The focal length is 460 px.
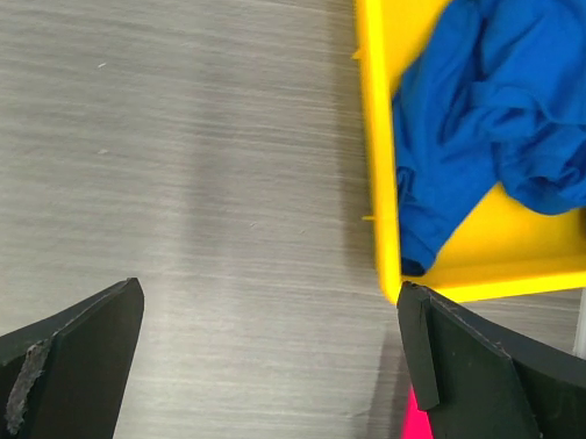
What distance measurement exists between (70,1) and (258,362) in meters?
0.31

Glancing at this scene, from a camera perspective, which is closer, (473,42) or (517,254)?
(473,42)

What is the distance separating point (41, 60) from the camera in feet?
1.09

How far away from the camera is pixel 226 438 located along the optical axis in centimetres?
35.6

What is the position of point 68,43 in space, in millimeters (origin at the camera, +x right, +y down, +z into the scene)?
(-167, -130, 336)

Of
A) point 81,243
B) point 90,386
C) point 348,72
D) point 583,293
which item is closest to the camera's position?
point 90,386

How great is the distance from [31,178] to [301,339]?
241mm

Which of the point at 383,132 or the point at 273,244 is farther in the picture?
the point at 273,244

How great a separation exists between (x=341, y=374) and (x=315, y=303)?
6.3cm

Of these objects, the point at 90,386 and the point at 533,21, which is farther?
the point at 533,21

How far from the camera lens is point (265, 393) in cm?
36.0

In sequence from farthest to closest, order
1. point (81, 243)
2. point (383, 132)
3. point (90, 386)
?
point (81, 243) > point (383, 132) > point (90, 386)

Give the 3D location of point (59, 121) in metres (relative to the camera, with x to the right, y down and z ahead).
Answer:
(-0.174, -0.073, 0.335)

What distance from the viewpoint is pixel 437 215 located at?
1.182 ft

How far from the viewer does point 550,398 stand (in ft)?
0.23

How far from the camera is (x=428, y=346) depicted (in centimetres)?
12.7

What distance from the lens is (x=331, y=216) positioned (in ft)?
1.20

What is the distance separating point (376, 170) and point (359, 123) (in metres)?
0.07

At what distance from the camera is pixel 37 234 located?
33.4cm

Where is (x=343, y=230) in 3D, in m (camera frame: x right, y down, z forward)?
(0.040, 0.009, 0.368)

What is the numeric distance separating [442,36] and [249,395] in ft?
1.05

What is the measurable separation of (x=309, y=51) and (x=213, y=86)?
0.264ft

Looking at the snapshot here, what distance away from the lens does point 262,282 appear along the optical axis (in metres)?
0.36
